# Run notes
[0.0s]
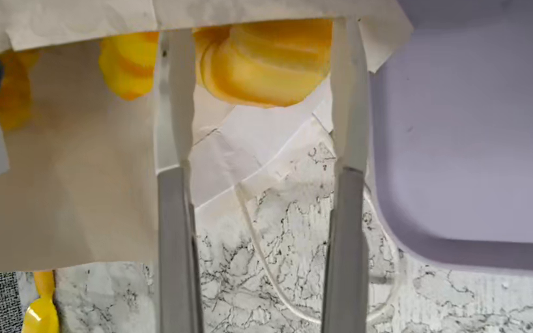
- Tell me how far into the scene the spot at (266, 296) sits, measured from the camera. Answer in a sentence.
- It's 27.5 cm away.
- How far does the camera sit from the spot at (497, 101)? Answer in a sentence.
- That's 18.3 cm.
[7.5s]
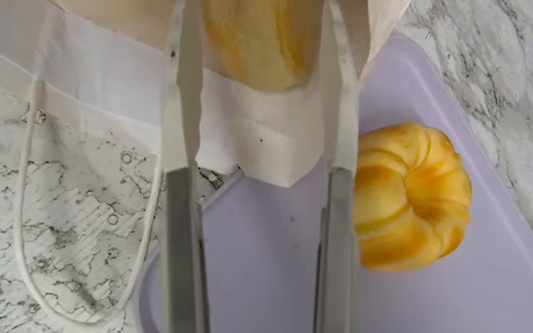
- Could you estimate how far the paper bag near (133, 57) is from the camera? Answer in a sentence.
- The paper bag near (133, 57) sits about 24.1 cm away.
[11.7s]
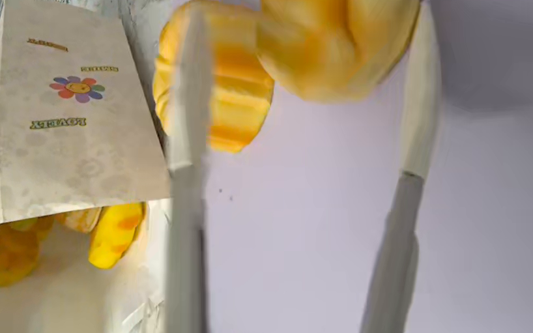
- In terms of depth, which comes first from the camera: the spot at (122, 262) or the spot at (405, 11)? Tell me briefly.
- The spot at (405, 11).
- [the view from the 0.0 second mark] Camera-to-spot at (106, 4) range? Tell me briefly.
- 11.4 cm from the camera.
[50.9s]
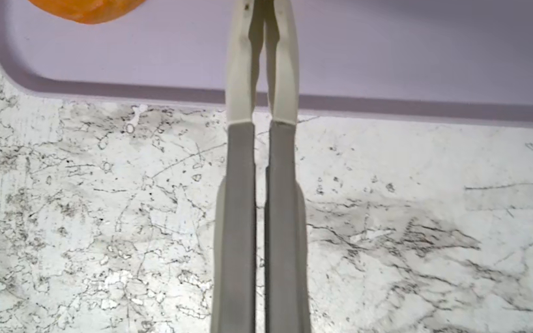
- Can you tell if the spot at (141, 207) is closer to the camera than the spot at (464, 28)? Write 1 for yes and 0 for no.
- 0
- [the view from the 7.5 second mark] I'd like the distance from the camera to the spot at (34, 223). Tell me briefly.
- Maybe 20.4 cm.
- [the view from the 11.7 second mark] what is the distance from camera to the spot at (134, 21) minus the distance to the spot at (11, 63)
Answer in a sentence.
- That's about 12.6 cm.
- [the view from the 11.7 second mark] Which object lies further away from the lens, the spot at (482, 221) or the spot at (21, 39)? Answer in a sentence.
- The spot at (21, 39) is farther.
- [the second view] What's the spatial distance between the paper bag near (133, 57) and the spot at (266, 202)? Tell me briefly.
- Best guess: 10.5 cm.
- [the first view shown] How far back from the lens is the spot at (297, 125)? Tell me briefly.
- Somewhere near 24.5 cm.
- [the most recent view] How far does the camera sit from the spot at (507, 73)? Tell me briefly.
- Maybe 22.2 cm.
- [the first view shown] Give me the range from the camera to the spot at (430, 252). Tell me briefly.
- Somewhere near 20.0 cm.
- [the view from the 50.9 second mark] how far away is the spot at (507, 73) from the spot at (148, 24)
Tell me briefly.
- Just about 19.0 cm.
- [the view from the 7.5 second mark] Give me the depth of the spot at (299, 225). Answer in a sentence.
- It's 26.6 cm away.
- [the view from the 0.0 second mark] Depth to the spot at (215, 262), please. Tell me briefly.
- Looks like 30.0 cm.
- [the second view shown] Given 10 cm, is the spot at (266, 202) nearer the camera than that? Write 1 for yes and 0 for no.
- 0
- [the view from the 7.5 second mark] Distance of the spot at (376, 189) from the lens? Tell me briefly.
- 25.0 cm, roughly.
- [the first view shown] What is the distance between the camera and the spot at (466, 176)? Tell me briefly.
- Approximately 19.3 cm.
